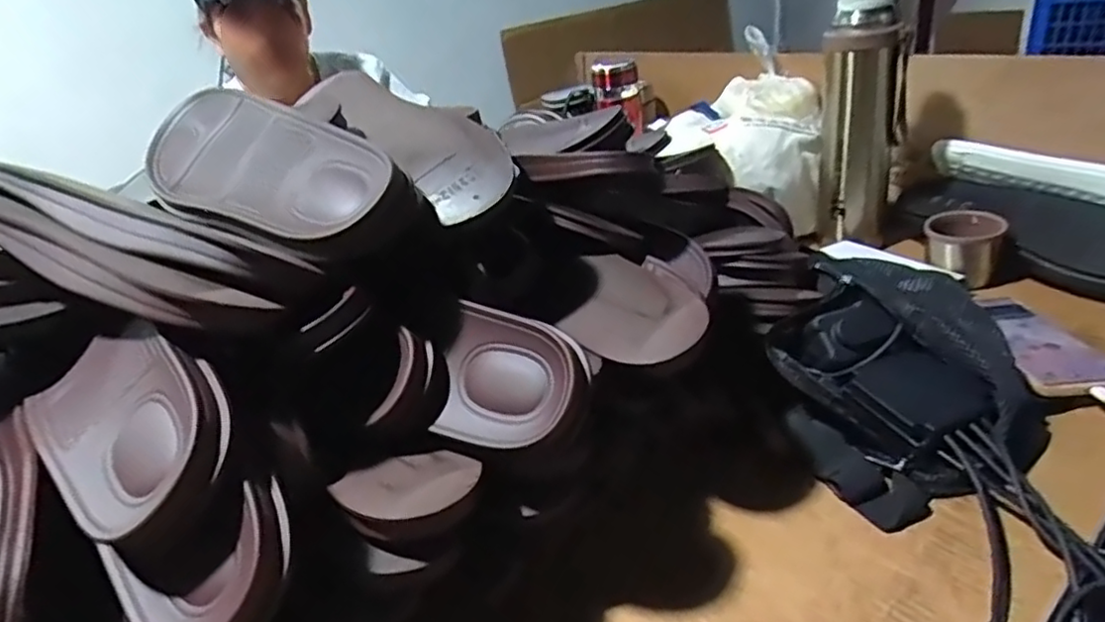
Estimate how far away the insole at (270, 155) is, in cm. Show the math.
Edges: (157, 129), (382, 198)
Actual size ≈ 15.9 cm
Size in pixels = √((382 - 157)² + (198 - 129)²) = 235 px
Focal length ≈ 640 px
Distance from the camera = focal length · actual size / size in pixels = 640 · 15.9 / 235 = 43.3 cm
